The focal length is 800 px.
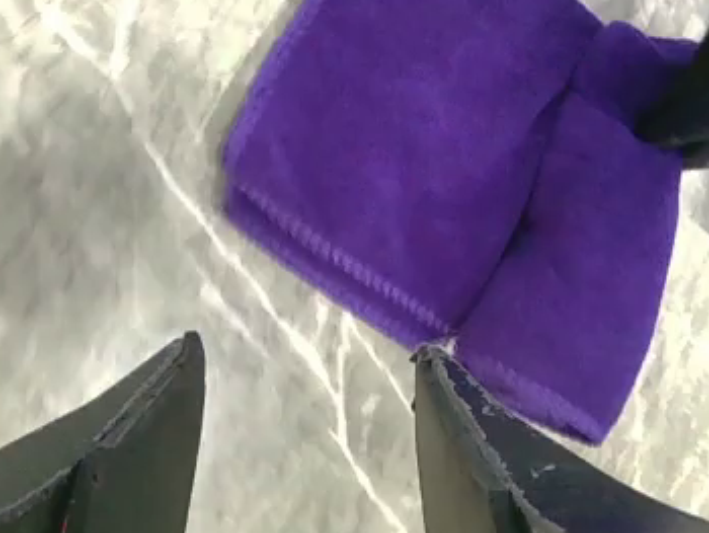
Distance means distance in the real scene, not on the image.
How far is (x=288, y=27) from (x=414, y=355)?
12.5 cm

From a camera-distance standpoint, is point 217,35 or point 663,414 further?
point 663,414

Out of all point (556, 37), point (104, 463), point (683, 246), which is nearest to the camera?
point (104, 463)

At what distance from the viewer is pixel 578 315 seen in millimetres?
278

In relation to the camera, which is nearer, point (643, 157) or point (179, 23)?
point (179, 23)

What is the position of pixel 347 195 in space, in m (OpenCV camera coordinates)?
(-0.003, -0.025, 0.276)

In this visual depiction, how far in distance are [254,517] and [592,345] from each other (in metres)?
0.13

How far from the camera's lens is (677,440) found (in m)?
0.37

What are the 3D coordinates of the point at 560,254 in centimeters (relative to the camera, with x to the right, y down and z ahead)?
(7.4, -0.4, 28.5)

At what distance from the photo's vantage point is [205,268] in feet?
0.85

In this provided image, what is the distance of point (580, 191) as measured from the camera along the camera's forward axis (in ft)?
0.96

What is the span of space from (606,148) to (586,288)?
5.6 centimetres

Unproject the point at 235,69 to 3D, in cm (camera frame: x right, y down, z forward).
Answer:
(-3.9, -6.4, 25.9)

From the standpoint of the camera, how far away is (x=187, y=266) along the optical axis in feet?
0.84

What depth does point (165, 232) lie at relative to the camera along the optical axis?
0.828 feet

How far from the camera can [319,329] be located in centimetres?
27.9

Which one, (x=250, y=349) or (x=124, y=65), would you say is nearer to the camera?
(x=124, y=65)

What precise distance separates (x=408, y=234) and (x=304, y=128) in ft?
0.17

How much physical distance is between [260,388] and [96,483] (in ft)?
0.61

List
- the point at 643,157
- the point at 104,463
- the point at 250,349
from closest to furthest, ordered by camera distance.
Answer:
1. the point at 104,463
2. the point at 250,349
3. the point at 643,157

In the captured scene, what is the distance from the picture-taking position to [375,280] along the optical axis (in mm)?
282

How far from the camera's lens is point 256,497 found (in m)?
0.27

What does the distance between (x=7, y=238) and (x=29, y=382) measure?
1.72 inches
